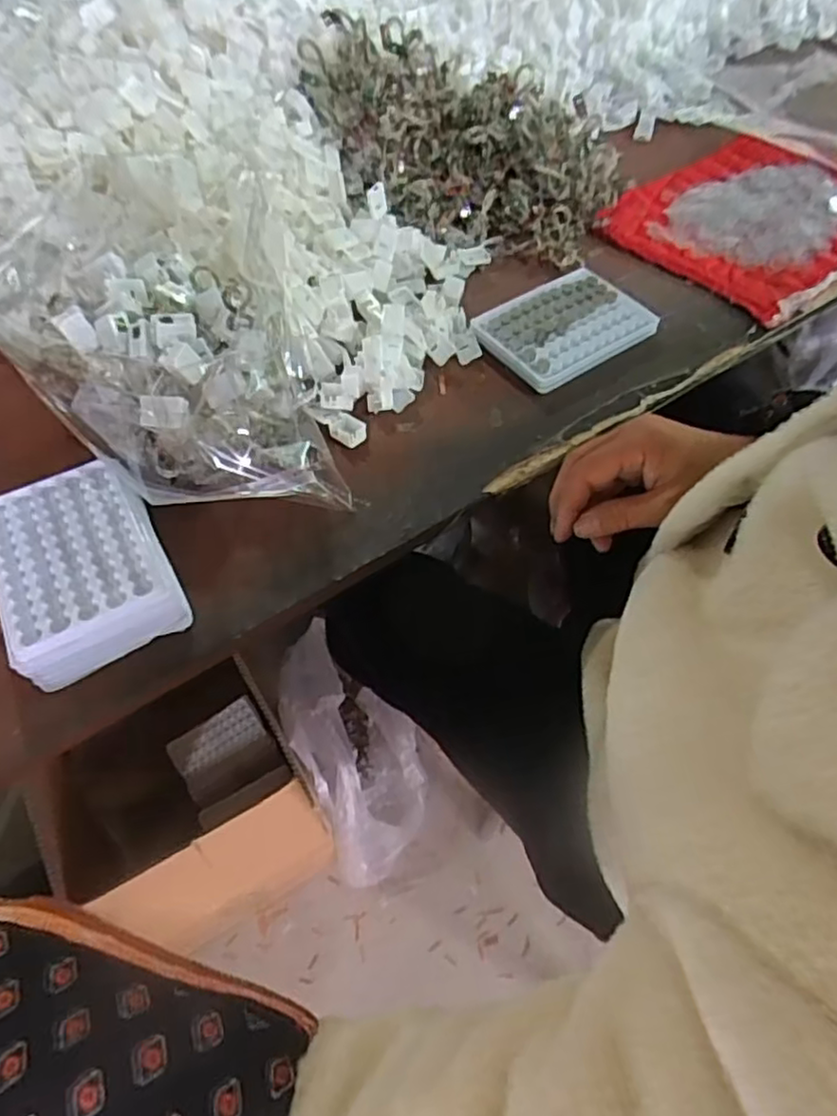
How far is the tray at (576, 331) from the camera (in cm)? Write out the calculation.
Endpoints: (471, 328), (658, 319)
True span ~ 15.8 cm
Span in the image = sqrt((658 - 471)**2 + (328 - 319)**2) = 187 px
Focal length ~ 670 px
Distance from the camera = focal length * true span / span in the image = 670 * 15.8 / 187 = 56.6 cm
